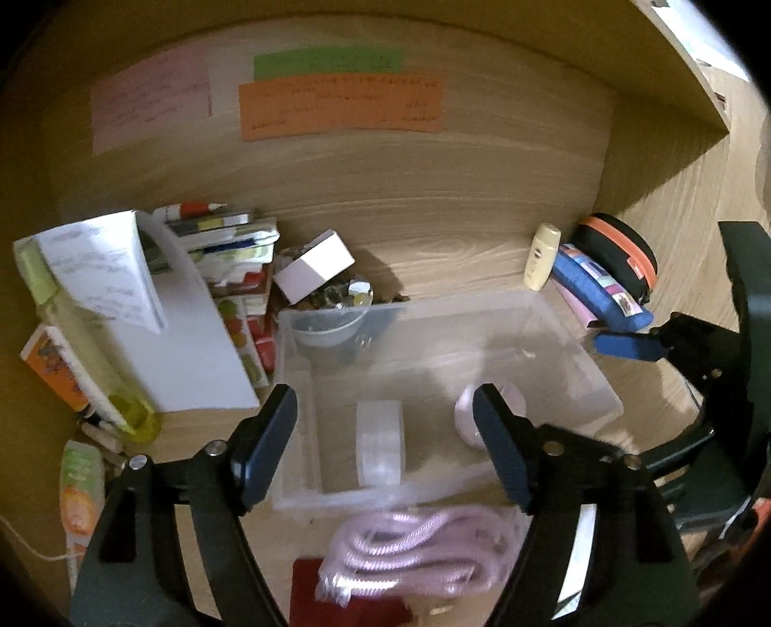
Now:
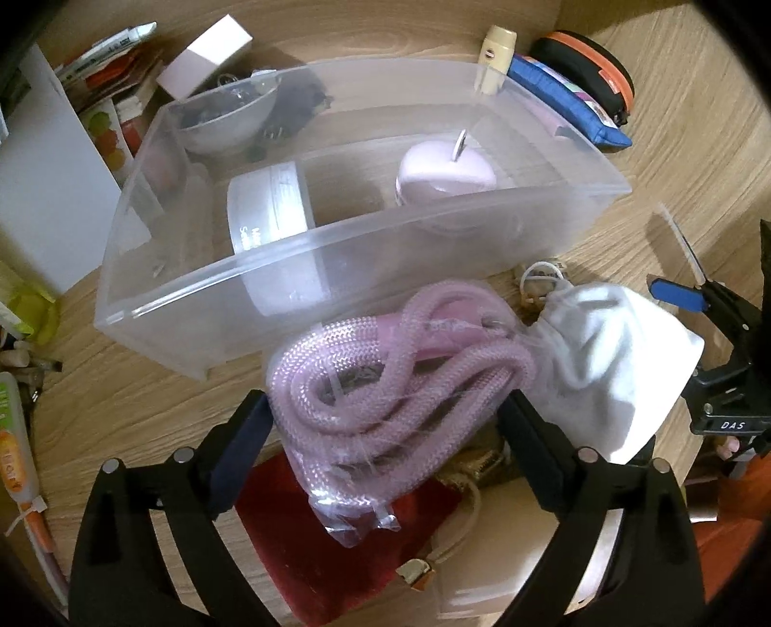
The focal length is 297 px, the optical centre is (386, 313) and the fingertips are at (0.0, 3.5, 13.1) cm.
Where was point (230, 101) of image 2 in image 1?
[336, 317]
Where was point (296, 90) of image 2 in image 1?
[382, 308]
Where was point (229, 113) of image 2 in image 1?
[335, 329]
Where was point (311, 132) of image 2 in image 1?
[391, 340]
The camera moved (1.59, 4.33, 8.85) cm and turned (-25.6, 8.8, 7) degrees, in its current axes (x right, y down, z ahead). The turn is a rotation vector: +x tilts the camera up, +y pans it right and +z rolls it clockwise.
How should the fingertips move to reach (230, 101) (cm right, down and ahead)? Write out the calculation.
Same point in image 1: (336, 317)
Lens distortion: too large to triangulate
Depth ~ 13.9 cm
Right of the camera ~ -10.4 cm
Down from the camera ~ -14.1 cm
Offset = (right, down, depth) - fingertips = (-10.4, -14.1, 13.9) - (0.0, 3.5, 13.1) = (-10.4, -17.6, 0.8) cm
Between the fingers? no
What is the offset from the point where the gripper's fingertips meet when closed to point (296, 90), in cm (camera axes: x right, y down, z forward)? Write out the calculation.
Same point in image 1: (382, 308)
Lens distortion: too large to triangulate
Depth ~ 15.4 cm
Right of the camera ~ -6.2 cm
Down from the camera ~ -15.2 cm
Offset = (right, down, depth) - fingertips = (-6.2, -15.2, 15.4) - (0.0, 3.5, 13.1) = (-6.2, -18.7, 2.3) cm
Between the fingers? no
